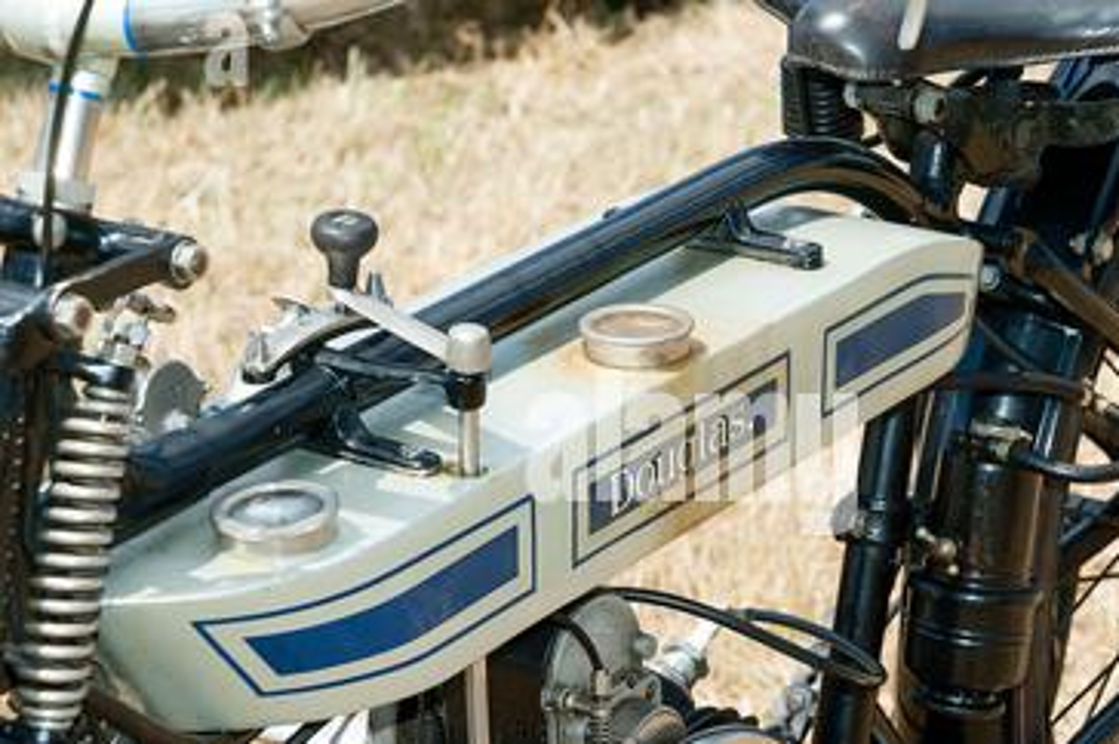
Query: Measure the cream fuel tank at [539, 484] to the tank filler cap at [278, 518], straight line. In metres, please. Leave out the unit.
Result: 0.17
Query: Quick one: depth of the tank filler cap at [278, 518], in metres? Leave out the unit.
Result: 2.21
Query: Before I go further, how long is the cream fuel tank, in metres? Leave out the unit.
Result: 0.57
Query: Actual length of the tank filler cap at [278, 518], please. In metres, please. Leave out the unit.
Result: 0.07
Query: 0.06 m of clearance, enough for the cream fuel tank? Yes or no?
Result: No.
